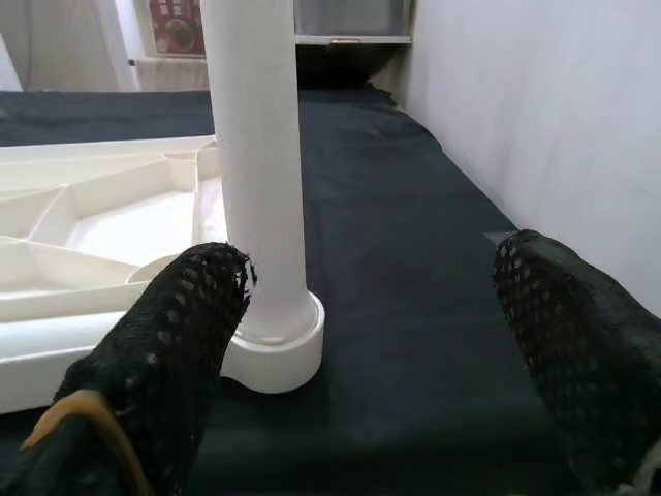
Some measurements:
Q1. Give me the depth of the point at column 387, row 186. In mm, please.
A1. 459 mm

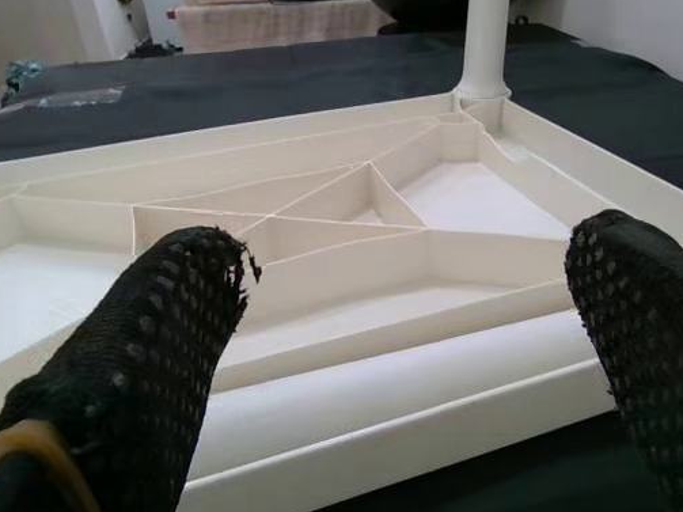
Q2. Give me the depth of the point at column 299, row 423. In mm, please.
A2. 208 mm

